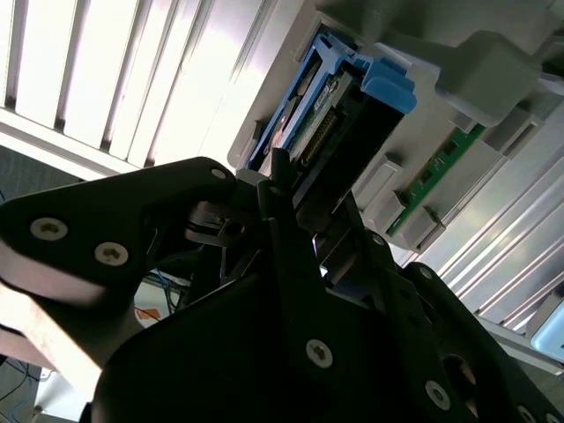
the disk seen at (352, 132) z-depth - 12.3 cm
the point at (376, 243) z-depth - 12.1 cm
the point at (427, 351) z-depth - 7.8 cm
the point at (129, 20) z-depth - 25.5 cm
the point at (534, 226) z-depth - 34.3 cm
